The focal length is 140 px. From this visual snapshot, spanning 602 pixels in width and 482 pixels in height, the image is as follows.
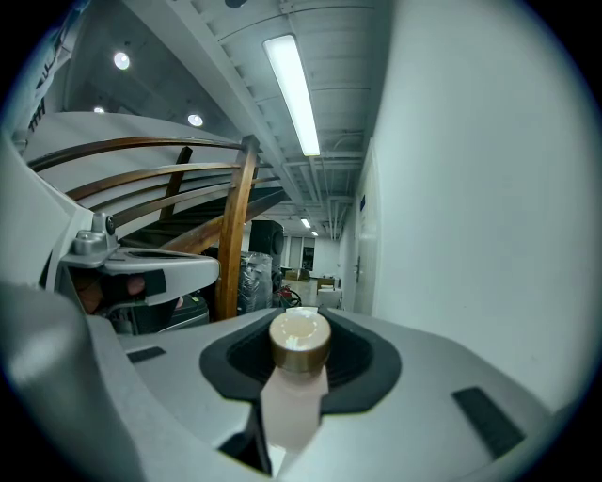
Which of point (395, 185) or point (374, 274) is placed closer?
point (395, 185)

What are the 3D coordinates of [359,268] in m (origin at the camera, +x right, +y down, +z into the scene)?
(0.671, 0.323, 1.577)

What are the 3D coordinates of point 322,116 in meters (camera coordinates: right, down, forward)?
(0.192, -1.213, 1.113)

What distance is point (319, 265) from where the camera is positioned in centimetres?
449.6

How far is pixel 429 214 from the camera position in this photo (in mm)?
356

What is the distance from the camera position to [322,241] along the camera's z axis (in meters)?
4.594

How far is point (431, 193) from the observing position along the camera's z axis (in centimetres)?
33.9

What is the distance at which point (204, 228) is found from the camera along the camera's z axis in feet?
3.097

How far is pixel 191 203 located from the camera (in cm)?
185.3

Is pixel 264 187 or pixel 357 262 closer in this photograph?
pixel 357 262

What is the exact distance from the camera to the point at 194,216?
54.02 inches

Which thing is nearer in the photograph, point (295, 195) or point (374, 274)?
point (374, 274)

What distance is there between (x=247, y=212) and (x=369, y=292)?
1.429 meters

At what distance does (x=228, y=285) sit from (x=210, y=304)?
13.01 inches

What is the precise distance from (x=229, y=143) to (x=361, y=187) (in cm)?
140.8

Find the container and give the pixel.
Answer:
[297,362]

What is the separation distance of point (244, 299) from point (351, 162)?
1.971m

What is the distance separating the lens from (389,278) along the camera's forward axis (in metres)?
0.657
